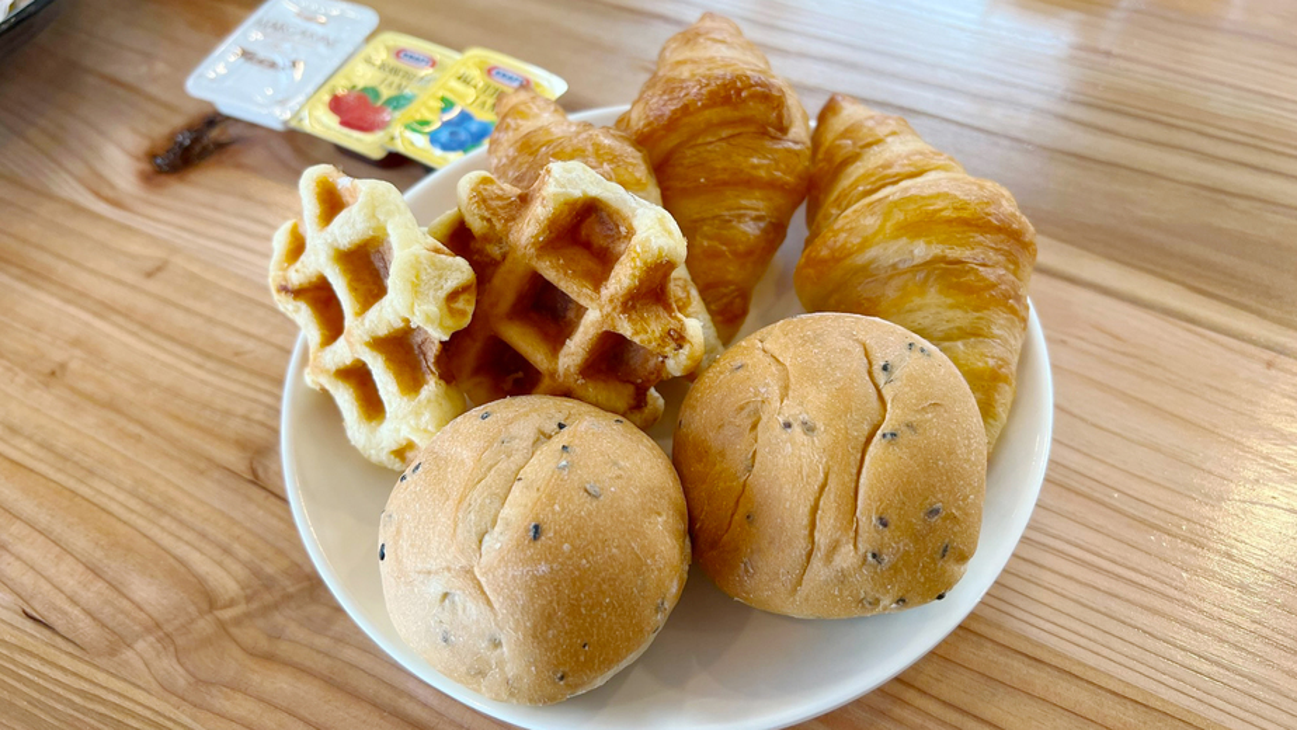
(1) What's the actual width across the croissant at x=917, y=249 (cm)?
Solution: It measures about 5.7 cm.
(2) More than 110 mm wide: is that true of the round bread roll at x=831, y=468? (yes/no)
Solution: No.
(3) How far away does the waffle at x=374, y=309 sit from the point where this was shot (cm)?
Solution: I'd say 24.0 cm.
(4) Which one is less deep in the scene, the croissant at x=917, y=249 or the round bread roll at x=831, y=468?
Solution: Closer: the round bread roll
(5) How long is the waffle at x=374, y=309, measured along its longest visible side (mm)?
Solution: 74 mm or so.
